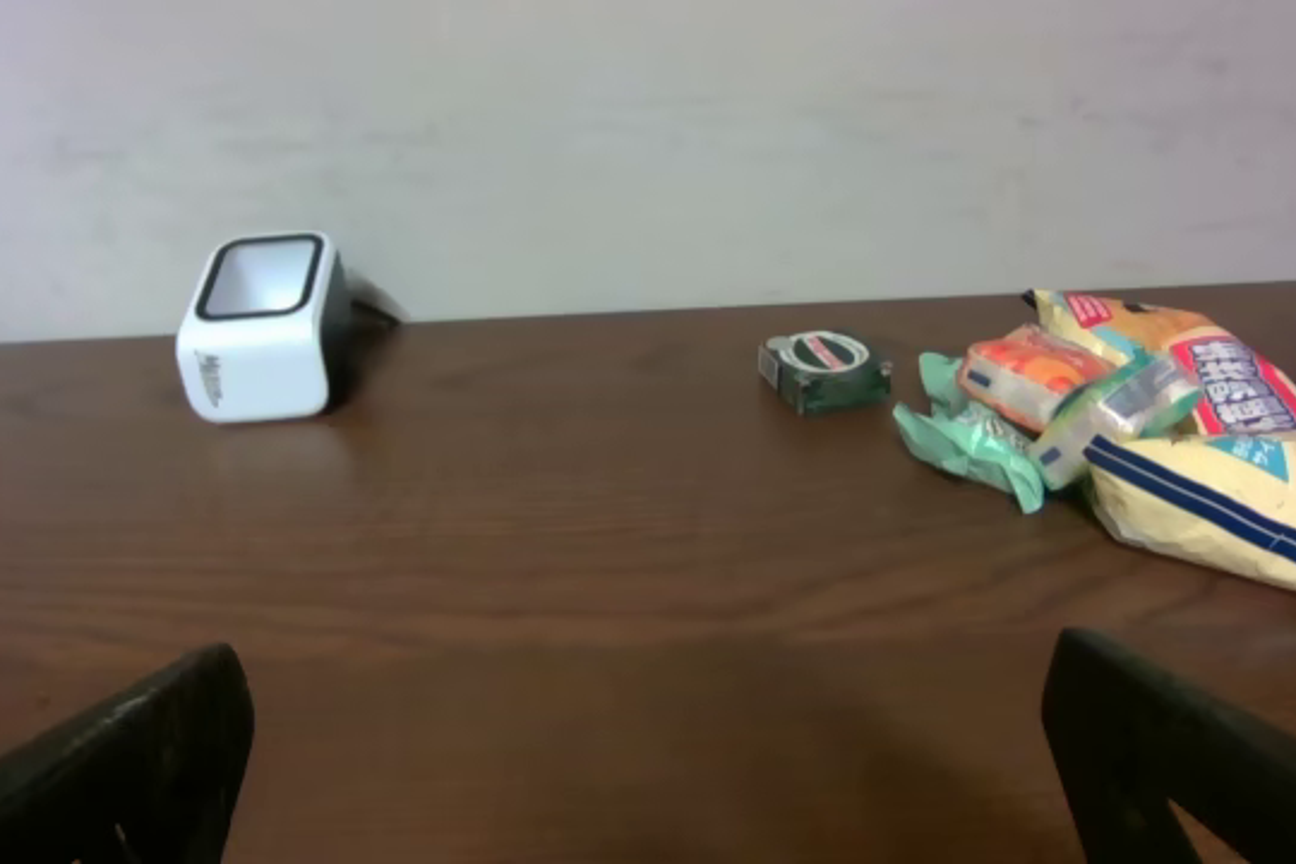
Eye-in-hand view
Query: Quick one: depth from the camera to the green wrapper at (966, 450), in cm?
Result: About 40.5 centimetres
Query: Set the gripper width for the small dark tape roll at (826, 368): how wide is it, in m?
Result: About 0.076 metres
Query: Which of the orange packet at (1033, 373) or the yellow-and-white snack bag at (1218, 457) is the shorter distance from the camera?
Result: The yellow-and-white snack bag
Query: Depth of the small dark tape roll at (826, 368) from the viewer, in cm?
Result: About 47.8 centimetres
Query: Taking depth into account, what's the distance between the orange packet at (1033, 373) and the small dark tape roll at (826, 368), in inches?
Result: About 4.7 inches
